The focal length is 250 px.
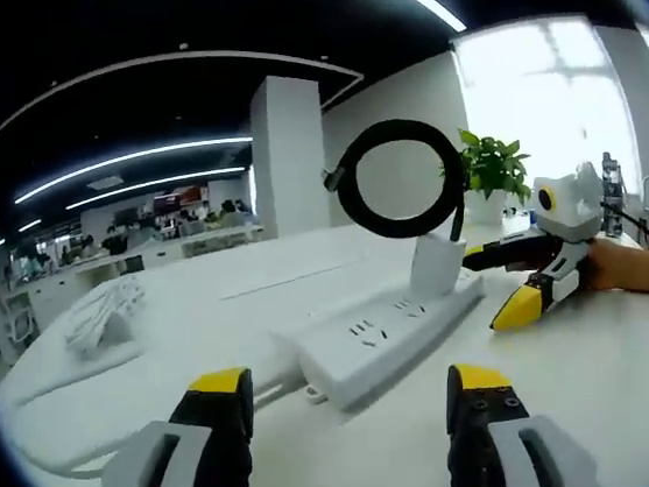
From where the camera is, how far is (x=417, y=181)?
2.568m

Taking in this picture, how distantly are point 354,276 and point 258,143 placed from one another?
116.36 inches

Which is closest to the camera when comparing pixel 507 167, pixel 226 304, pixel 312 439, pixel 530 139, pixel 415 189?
pixel 312 439

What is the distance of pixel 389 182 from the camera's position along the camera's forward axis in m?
2.908

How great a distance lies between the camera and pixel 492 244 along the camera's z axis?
0.235 m

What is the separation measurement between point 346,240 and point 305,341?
564 mm

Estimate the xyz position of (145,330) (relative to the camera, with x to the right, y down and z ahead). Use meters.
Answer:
(-0.224, 0.102, 0.231)

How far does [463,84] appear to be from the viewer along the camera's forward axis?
6.004 feet

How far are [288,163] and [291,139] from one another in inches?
12.24

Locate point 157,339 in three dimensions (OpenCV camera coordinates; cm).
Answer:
(-18.5, 10.1, 20.9)

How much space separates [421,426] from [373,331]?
6.8cm

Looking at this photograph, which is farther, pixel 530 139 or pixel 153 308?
pixel 530 139

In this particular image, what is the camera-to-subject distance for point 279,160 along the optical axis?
268.3 cm

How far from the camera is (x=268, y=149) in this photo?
2.627 metres

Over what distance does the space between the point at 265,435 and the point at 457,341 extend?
14.6cm

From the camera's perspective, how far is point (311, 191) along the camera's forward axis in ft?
9.578

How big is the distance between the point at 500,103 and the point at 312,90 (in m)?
2.238

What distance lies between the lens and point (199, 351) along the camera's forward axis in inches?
7.49

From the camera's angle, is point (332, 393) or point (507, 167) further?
point (507, 167)

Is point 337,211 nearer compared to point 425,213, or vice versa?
point 425,213

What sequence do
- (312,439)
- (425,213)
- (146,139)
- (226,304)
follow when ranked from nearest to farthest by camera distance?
1. (312,439)
2. (425,213)
3. (226,304)
4. (146,139)

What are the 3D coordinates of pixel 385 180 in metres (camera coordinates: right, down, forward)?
(0.751, -0.804, 2.969)

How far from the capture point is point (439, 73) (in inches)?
78.45
